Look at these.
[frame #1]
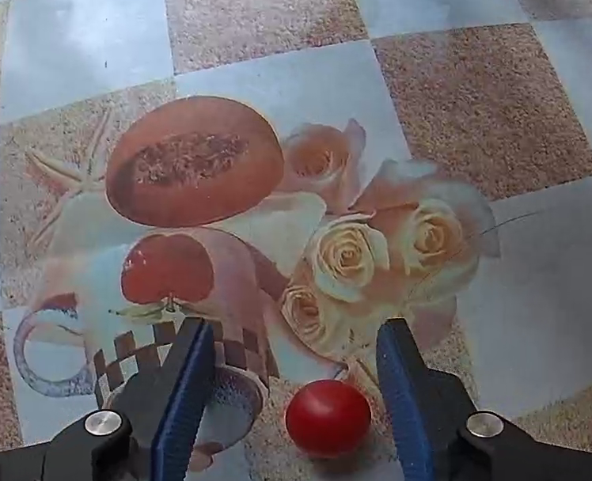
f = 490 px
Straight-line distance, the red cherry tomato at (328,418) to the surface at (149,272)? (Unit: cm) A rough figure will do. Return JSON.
{"result_cm": 6}
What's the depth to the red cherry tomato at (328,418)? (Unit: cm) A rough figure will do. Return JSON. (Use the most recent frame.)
{"result_cm": 11}
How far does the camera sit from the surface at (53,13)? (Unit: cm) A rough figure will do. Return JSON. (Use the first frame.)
{"result_cm": 15}
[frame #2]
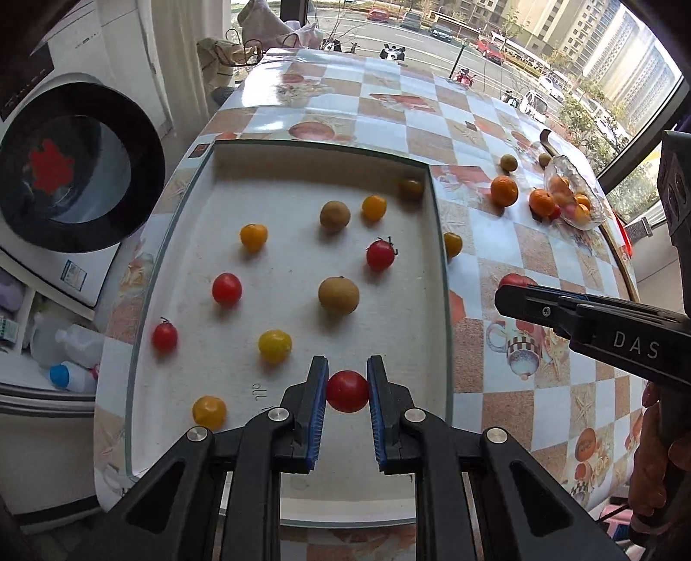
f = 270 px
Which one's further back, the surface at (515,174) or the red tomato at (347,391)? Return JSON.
{"result": "surface at (515,174)"}
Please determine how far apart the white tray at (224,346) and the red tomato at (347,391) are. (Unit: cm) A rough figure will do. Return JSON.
{"result_cm": 11}
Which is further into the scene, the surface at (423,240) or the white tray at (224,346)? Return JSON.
{"result": "surface at (423,240)"}
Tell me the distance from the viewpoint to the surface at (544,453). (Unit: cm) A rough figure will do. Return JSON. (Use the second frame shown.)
{"result_cm": 16}
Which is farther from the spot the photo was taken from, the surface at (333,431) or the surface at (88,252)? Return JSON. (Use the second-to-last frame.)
{"result": "surface at (88,252)"}
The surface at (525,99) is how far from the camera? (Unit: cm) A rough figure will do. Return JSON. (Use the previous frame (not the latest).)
{"result_cm": 15}
